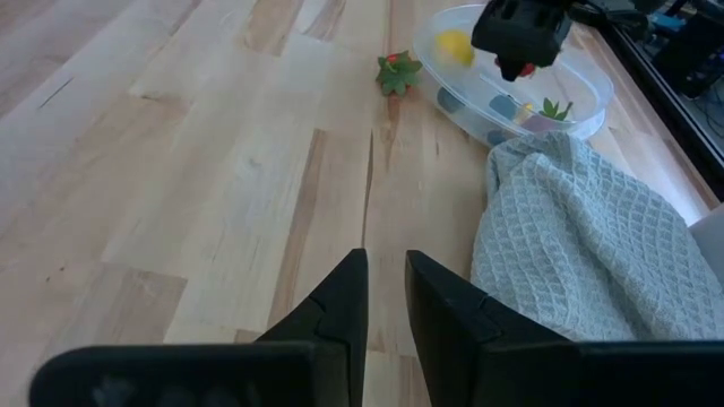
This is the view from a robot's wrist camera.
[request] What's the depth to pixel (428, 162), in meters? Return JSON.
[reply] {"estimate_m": 0.285}
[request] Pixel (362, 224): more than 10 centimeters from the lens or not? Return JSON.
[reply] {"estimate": true}
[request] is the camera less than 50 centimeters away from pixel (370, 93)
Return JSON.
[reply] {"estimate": true}
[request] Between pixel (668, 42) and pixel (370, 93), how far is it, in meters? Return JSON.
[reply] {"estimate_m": 3.969}
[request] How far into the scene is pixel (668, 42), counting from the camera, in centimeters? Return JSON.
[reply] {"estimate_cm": 307.8}
